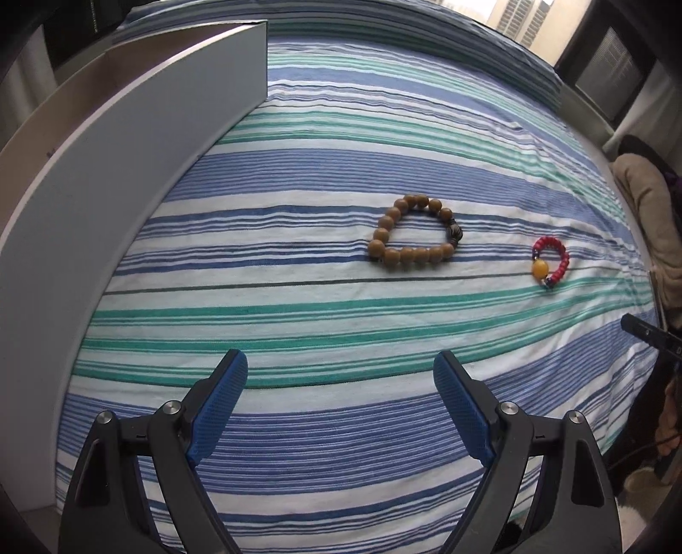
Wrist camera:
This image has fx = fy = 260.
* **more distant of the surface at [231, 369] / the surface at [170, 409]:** The surface at [231, 369].
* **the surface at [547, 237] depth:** 20.7cm.
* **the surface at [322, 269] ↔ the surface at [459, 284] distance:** 9.8cm.
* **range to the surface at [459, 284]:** 17.5cm.
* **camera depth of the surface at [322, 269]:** 16.4cm.
